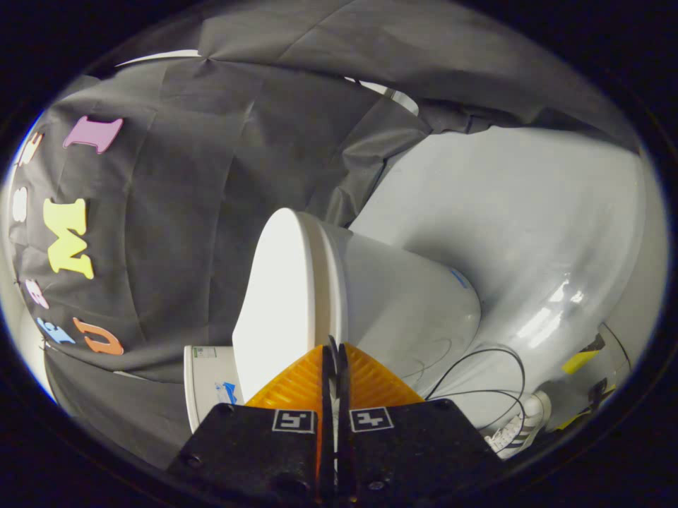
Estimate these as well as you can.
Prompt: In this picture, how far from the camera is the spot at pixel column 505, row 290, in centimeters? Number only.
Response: 37.0

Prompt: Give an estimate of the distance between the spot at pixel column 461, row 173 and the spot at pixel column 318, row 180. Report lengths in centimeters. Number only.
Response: 61.3

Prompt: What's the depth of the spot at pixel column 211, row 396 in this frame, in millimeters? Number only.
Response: 376

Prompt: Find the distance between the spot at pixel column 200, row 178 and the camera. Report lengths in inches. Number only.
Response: 28.4

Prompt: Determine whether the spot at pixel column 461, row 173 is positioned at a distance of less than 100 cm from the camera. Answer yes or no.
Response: yes

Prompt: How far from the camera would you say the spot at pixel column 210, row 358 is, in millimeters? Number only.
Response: 494

